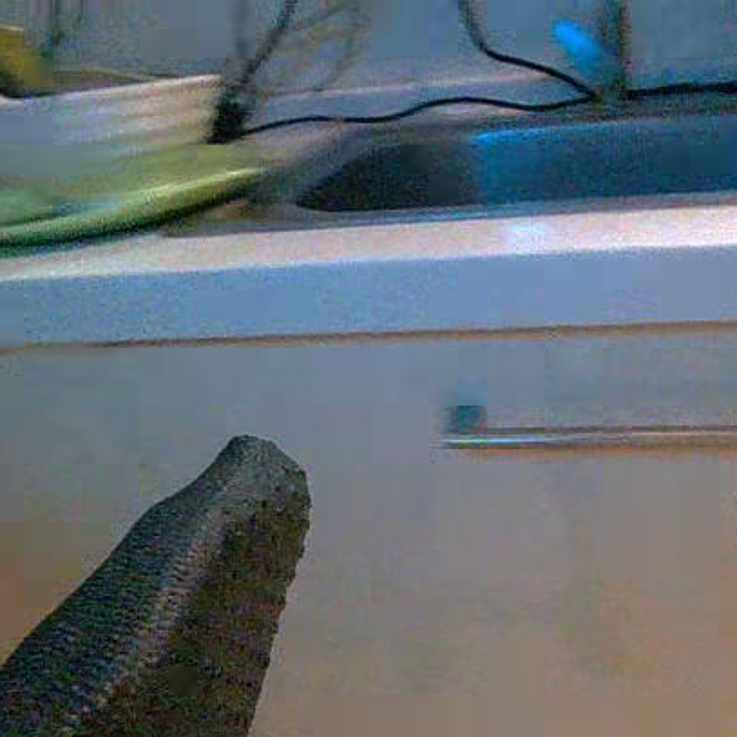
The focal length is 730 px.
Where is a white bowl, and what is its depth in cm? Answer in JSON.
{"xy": [38, 143], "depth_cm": 39.7}
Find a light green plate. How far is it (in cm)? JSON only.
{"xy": [151, 189], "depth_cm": 45.3}
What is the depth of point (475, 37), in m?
0.751
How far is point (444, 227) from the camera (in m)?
0.367
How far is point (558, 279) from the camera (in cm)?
31.6
